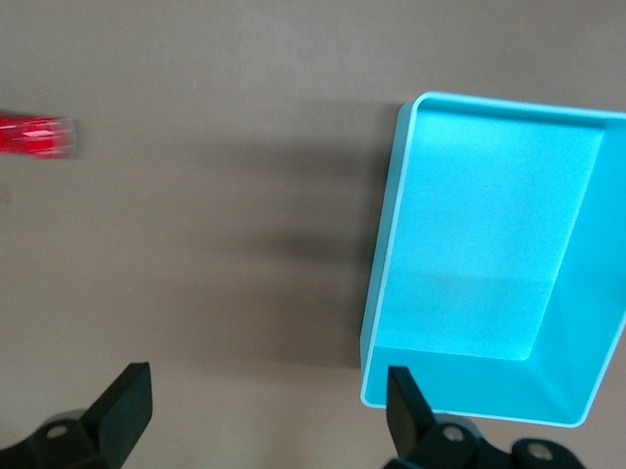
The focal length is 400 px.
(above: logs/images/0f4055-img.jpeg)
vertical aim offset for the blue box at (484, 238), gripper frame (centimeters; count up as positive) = 1.3
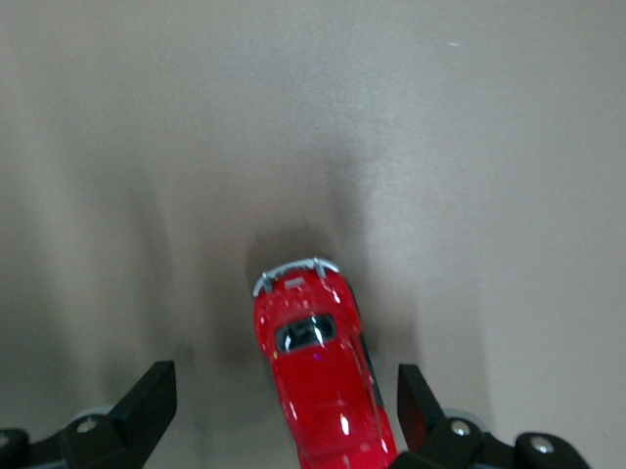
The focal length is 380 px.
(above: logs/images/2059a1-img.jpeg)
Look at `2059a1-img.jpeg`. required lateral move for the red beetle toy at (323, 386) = right
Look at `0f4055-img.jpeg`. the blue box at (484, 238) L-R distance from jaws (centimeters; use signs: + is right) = 23.2
